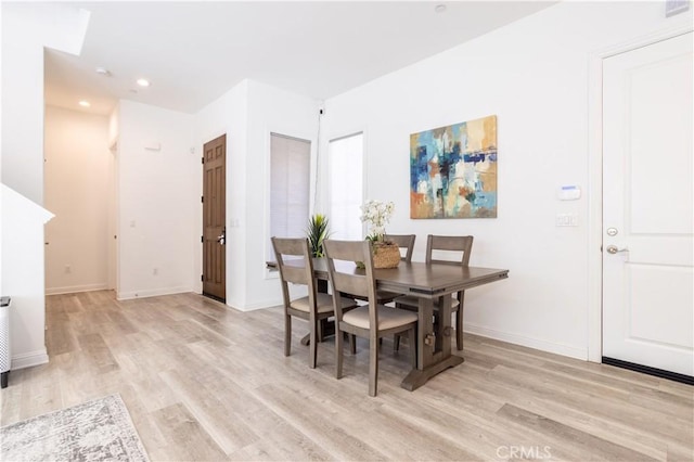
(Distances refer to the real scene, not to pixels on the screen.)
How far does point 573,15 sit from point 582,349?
265 centimetres

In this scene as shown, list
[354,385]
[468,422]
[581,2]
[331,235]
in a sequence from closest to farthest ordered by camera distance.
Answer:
[468,422], [354,385], [581,2], [331,235]

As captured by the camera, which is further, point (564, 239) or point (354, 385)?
point (564, 239)

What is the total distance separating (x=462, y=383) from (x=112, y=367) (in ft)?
8.39

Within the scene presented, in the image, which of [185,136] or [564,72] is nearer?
[564,72]

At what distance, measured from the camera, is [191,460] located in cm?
152

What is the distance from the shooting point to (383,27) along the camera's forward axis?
10.3ft

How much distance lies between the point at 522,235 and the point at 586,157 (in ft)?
2.55

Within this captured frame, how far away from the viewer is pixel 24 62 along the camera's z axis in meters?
2.93

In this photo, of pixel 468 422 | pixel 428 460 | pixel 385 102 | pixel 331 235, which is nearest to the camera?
pixel 428 460

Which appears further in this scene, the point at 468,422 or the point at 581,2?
the point at 581,2

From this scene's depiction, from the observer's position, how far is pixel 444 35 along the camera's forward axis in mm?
3236

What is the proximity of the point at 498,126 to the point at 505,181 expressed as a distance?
20.6 inches

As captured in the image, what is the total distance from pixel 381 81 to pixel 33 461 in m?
4.33

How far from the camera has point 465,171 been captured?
332 centimetres

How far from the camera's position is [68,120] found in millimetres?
5324

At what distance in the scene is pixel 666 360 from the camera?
2324 millimetres

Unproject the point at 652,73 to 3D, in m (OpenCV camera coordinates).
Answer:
(2.16, -1.11, 2.38)

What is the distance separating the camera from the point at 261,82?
4340 mm

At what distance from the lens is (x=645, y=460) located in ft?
4.94

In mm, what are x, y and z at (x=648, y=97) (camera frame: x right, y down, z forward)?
(2145, -951, 2398)

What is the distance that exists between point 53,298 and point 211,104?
3657 millimetres

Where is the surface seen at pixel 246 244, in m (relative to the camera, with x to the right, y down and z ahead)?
(-1.27, 0.17, 4.29)
